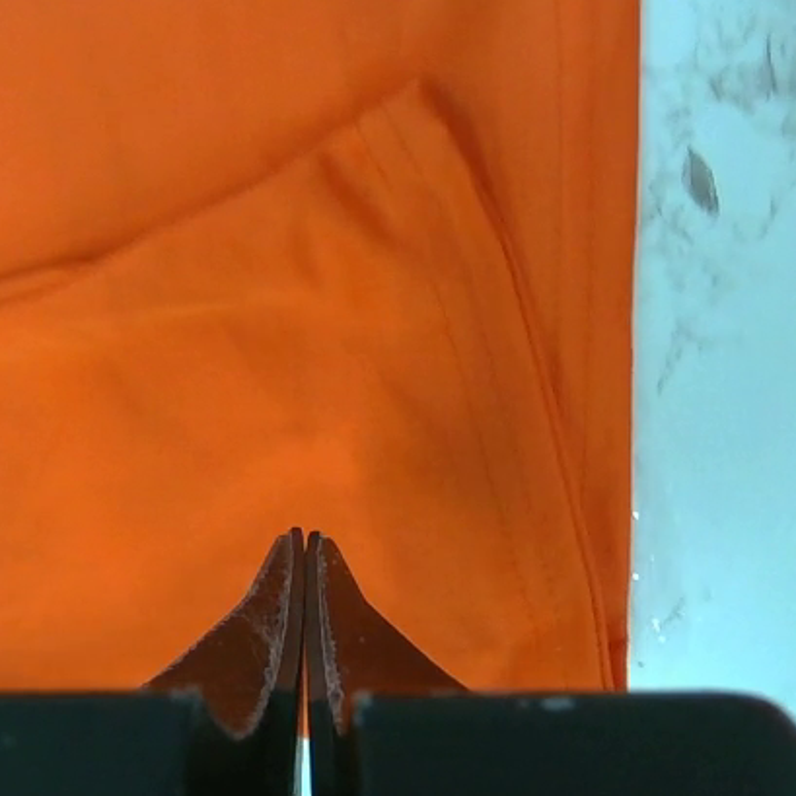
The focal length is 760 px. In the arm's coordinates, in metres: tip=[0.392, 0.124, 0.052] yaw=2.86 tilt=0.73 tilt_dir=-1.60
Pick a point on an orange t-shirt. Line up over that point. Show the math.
Orange t-shirt: pixel (100, 285)
Spot straight below the gripper: (338, 515)
Error right in the image: about -0.059 m
Error up in the image: about 0.055 m
Image right, in the arm's axes = (cos(yaw), sin(yaw)) = (cos(2.86), sin(2.86)) = (-0.961, 0.278)
Image up, in the arm's axes = (-sin(yaw), cos(yaw)) = (-0.278, -0.961)
Move = error right * image right + error up * image up = -0.059 * (-0.961, 0.278) + 0.055 * (-0.278, -0.961) = (0.041, -0.069) m
Target = tip + move = (0.392, 0.124) + (0.041, -0.069) = (0.433, 0.055) m
Length of the move = sqrt(0.041^2 + (-0.069)^2) = 0.080 m
Lined up before the move (within 0.02 m)? 0.080 >= 0.02, so no
